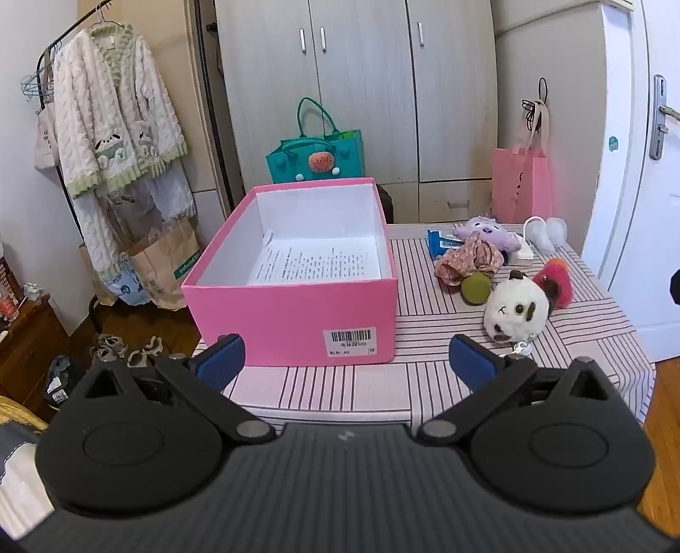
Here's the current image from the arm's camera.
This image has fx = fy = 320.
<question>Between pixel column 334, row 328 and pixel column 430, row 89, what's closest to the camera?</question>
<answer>pixel column 334, row 328</answer>
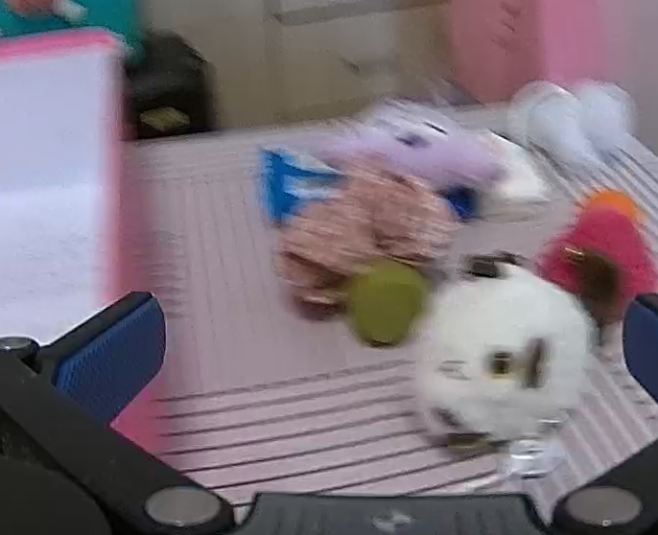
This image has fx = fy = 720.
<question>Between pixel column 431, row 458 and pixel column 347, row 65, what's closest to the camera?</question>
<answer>pixel column 431, row 458</answer>
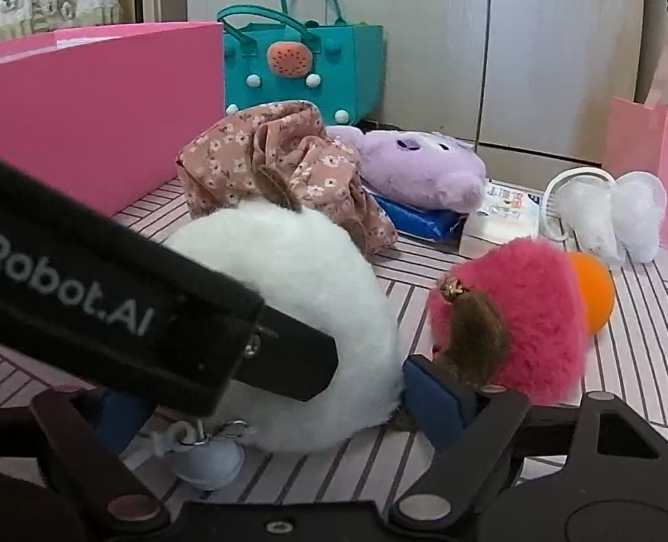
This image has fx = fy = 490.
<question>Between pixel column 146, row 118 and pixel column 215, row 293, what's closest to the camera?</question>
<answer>pixel column 215, row 293</answer>
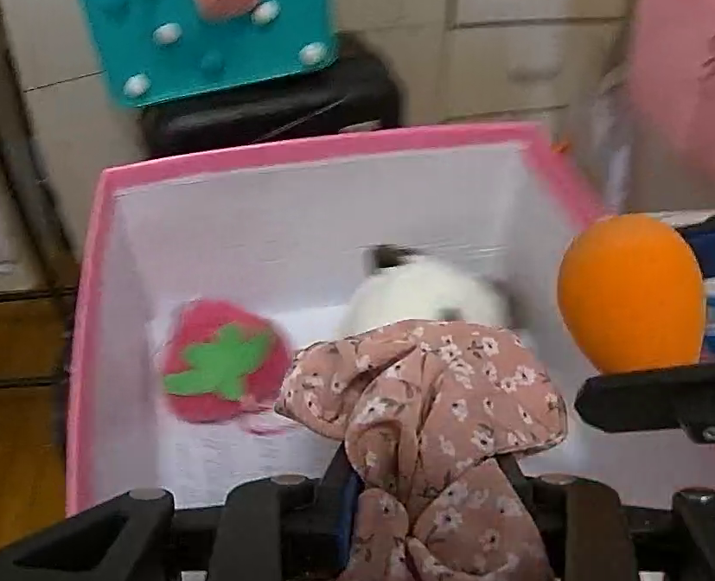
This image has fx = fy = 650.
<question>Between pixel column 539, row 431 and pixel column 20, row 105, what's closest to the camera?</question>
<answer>pixel column 539, row 431</answer>
